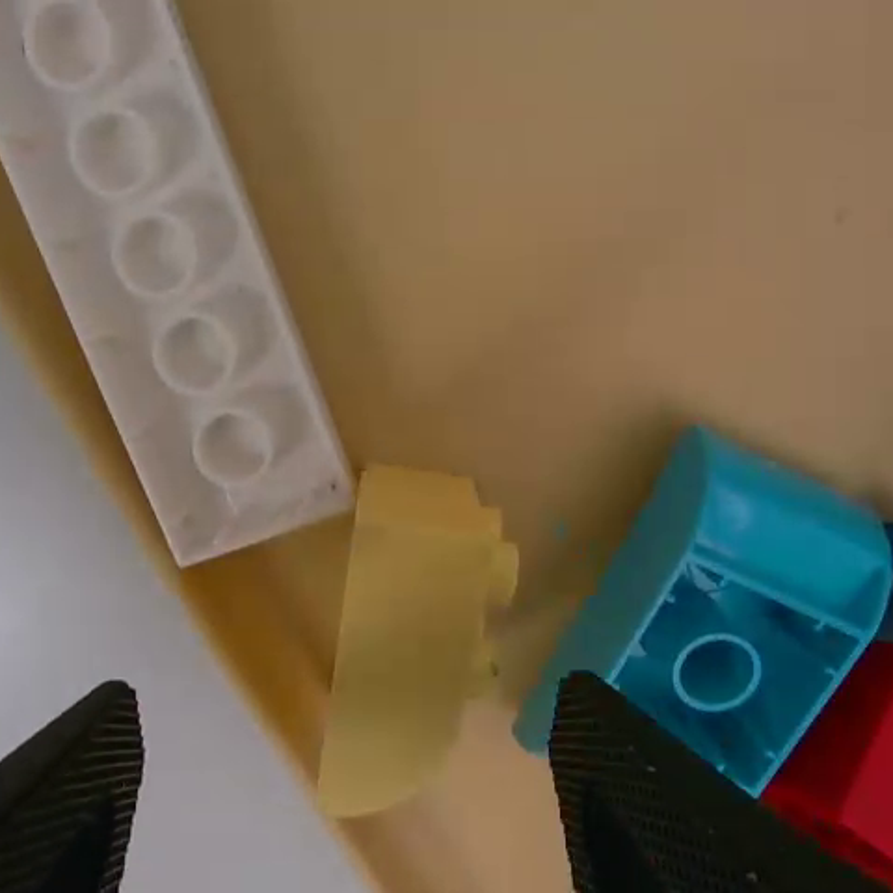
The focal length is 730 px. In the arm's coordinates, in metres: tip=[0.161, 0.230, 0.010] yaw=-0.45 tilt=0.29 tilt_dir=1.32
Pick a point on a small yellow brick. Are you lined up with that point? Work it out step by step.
Small yellow brick: pixel (406, 635)
Spot straight below the gripper: (354, 667)
Offset right in the picture ≈ 0.009 m
Offset up in the picture ≈ 0.005 m
Picture right, in the arm's axes = (cos(yaw), sin(yaw)) = (cos(-0.45), sin(-0.45)) = (0.900, -0.435)
Picture up, in the arm's axes = (-sin(yaw), cos(yaw)) = (0.435, 0.900)
Move = offset right × picture right + offset up × picture up = 0.009 × (0.900, -0.435) + 0.005 × (0.435, 0.900) = (0.010, 0.001) m
Target = tip + move = (0.161, 0.230) + (0.010, 0.001) = (0.171, 0.231) m
Distance to move = √(0.010² + 0.001²) = 0.010 m
Lined up (within 0.02 m)? 0.010 < 0.02, so yes
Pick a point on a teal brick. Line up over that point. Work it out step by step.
Teal brick: pixel (720, 614)
Spot straight below the gripper: (354, 667)
Offset right in the picture ≈ 0.057 m
Offset up in the picture ≈ 0.005 m
Picture right, in the arm's axes = (cos(yaw), sin(yaw)) = (cos(-0.45), sin(-0.45)) = (0.900, -0.435)
Picture up, in the arm's axes = (-sin(yaw), cos(yaw)) = (0.435, 0.900)
Move = offset right × picture right + offset up × picture up = 0.057 × (0.900, -0.435) + 0.005 × (0.435, 0.900) = (0.053, -0.020) m
Target = tip + move = (0.161, 0.230) + (0.053, -0.020) = (0.214, 0.210) m
Distance to move = √(0.053² + (-0.020)²) = 0.057 m
Lined up to begin with (within 0.02 m)? 0.057 ≥ 0.02, so no
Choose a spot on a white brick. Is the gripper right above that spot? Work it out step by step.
White brick: pixel (147, 250)
Spot straight below the gripper: (354, 667)
Offset right in the picture ≈ -0.032 m
Offset up in the picture ≈ 0.062 m
Picture right, in the arm's axes = (cos(yaw), sin(yaw)) = (cos(-0.45), sin(-0.45)) = (0.900, -0.435)
Picture up, in the arm's axes = (-sin(yaw), cos(yaw)) = (0.435, 0.900)
Move = offset right × picture right + offset up × picture up = -0.032 × (0.900, -0.435) + 0.062 × (0.435, 0.900) = (-0.002, 0.070) m
Target = tip + move = (0.161, 0.230) + (-0.002, 0.070) = (0.159, 0.300) m
Distance to move = √((-0.002)² + 0.070²) = 0.070 m
Lined up (within 0.02 m)? 0.070 ≥ 0.02, so no
